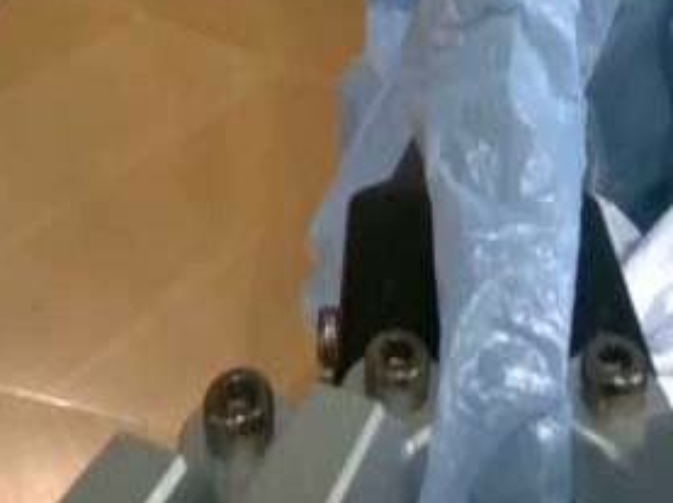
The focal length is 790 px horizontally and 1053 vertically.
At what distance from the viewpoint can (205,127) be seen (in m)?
1.042

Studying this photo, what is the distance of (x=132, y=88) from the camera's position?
1.031 m

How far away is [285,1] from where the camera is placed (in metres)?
1.127

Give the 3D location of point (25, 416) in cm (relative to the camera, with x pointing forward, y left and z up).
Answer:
(89.0, 33.2, -13.2)

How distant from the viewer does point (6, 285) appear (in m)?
0.924

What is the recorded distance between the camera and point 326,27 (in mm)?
1133

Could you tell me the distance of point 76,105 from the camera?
1006 mm

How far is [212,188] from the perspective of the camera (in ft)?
3.344

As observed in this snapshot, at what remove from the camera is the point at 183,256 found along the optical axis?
38.79 inches

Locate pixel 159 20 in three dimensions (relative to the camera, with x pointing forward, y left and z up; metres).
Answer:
(1.068, 0.235, 0.233)

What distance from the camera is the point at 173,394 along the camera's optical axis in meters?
0.933
